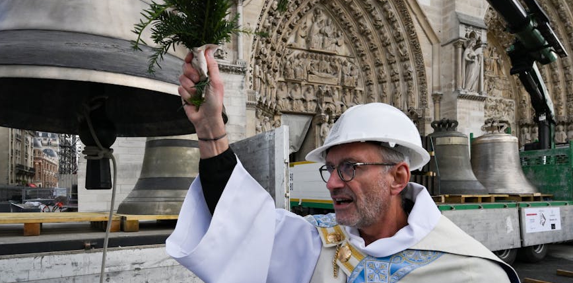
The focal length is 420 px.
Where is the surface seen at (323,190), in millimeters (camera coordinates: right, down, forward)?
(738, 997, 8583)

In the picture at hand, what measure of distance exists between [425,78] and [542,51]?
467 centimetres

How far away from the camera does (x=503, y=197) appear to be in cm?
842

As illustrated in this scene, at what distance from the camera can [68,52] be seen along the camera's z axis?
1441mm

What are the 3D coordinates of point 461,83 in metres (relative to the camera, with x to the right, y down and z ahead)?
(5.42, -1.80, 13.34)

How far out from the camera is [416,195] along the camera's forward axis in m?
1.50

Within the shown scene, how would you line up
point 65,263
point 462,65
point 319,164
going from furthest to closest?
1. point 462,65
2. point 319,164
3. point 65,263

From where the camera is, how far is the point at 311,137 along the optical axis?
43.7 ft

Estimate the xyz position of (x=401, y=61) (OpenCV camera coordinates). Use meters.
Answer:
(3.74, -2.61, 13.96)

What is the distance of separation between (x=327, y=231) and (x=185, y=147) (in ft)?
9.45

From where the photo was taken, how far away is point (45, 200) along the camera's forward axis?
21113 millimetres

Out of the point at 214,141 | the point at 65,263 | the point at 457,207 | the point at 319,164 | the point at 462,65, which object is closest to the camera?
the point at 214,141

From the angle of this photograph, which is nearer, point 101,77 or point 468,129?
point 101,77

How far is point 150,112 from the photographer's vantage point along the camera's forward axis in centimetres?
247

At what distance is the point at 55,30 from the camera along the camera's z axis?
1633mm

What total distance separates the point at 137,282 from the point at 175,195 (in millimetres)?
1066

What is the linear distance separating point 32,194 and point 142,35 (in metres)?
32.5

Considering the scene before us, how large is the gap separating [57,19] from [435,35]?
1378 centimetres

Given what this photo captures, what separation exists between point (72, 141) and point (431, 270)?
99.5 feet

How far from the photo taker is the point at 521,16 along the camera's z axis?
811 centimetres

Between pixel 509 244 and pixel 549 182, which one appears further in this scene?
pixel 549 182

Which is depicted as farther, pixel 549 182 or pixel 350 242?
pixel 549 182

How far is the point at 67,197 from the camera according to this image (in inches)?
890
